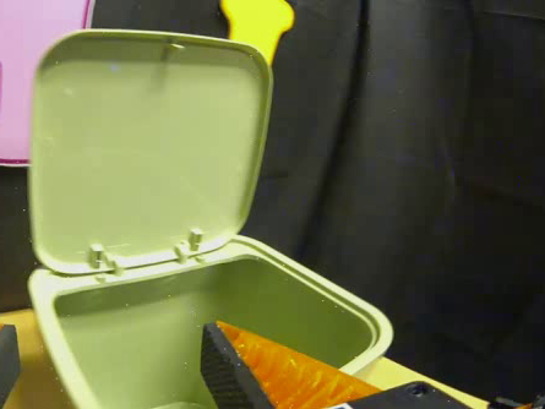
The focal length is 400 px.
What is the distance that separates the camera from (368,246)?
2.634 ft

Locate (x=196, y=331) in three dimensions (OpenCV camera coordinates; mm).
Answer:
(-69, 151, 389)

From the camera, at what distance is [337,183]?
0.808 metres

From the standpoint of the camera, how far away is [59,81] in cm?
19.4

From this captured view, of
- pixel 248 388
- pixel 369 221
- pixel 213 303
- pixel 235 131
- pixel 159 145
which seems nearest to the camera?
pixel 248 388

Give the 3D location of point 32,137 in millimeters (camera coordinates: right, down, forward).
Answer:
(-140, -44, 196)

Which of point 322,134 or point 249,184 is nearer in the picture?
point 249,184

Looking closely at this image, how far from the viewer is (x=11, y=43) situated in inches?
11.47

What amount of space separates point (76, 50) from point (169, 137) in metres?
0.096

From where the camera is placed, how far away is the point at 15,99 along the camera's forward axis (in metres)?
0.321

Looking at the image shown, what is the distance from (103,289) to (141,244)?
1.94 inches

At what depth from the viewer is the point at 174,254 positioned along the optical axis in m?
0.310

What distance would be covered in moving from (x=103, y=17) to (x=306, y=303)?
0.379m

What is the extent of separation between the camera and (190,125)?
0.272 meters

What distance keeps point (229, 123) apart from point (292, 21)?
35.5 cm

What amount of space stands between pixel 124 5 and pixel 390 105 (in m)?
0.533

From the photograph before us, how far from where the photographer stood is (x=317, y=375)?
12.1 cm

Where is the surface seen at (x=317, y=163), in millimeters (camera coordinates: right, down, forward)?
(90, -85, 758)

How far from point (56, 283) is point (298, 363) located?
7.56 inches

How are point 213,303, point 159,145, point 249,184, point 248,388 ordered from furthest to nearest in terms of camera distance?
point 213,303
point 249,184
point 159,145
point 248,388

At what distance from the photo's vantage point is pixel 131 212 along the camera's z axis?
0.883ft

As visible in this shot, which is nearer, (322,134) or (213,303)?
(213,303)

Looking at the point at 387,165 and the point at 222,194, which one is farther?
the point at 387,165
